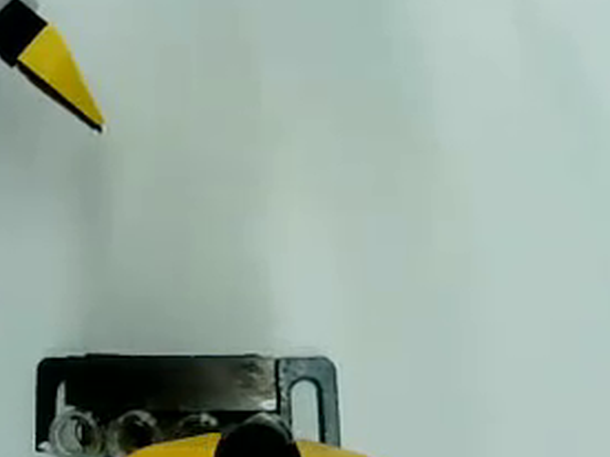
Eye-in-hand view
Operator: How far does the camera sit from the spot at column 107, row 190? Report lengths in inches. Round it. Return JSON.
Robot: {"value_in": 9}
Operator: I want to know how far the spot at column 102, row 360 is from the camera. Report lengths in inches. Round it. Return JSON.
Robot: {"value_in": 6}
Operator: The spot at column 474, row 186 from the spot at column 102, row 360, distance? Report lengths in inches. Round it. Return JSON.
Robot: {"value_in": 8}
